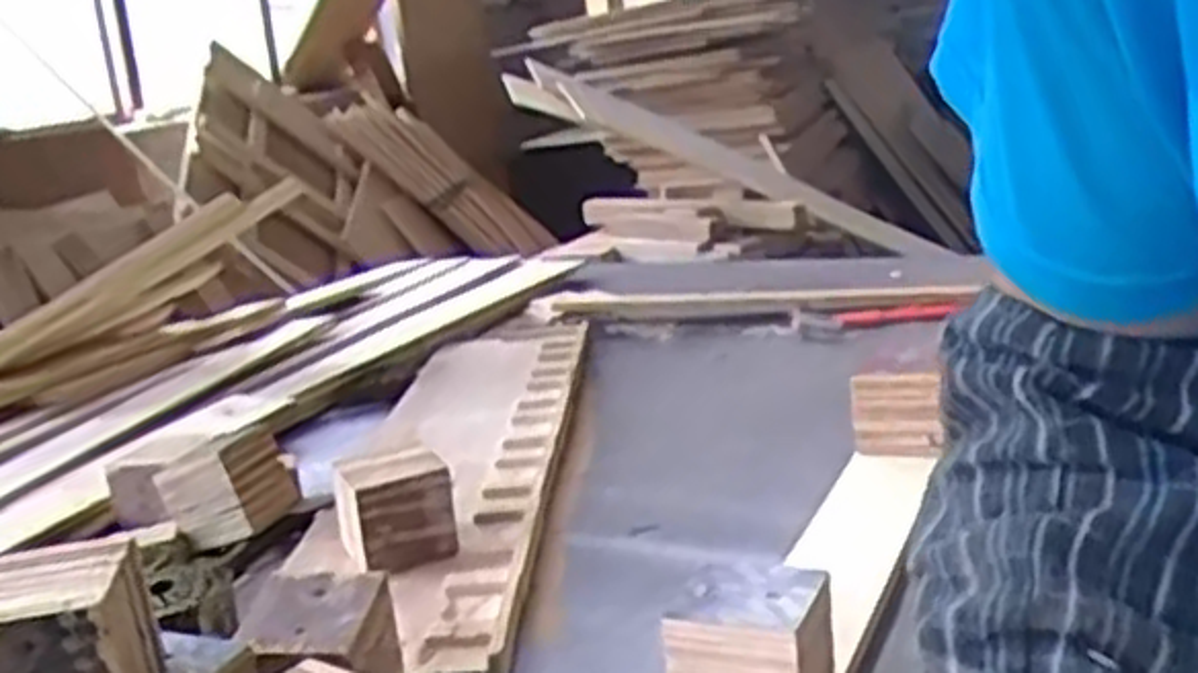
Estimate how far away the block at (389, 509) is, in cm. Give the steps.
Opposite edges: (396, 452), (396, 572)
True size ~ 10.1 cm
Apparent size = 572 - 452 = 120 px
Focal length ~ 1240 px
Depth = focal length * true size / apparent size = 1240 * 10.1 / 120 = 104.4 cm
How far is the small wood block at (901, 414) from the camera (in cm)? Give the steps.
Opposite edges: (851, 414), (939, 414)
True size ~ 8.1 cm
Apparent size = 939 - 851 = 88 px
Depth = focal length * true size / apparent size = 1240 * 8.1 / 88 = 114.1 cm
